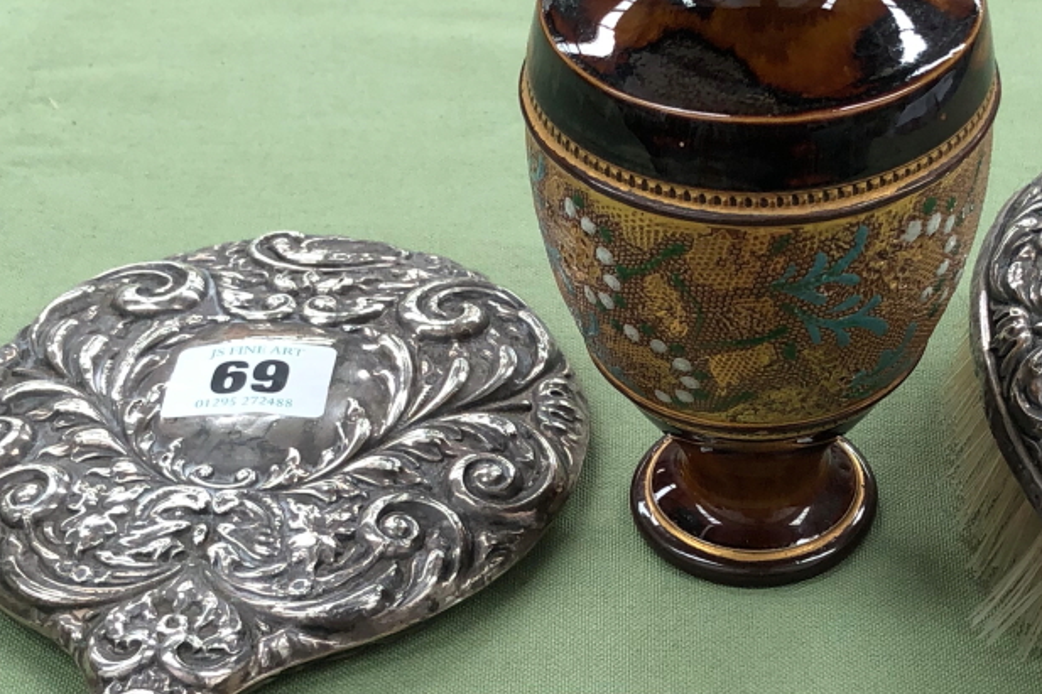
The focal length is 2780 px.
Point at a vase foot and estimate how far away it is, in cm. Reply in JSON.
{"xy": [754, 509], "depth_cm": 48.7}
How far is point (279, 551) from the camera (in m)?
0.460
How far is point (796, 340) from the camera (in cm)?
42.4
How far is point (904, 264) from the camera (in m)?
0.419
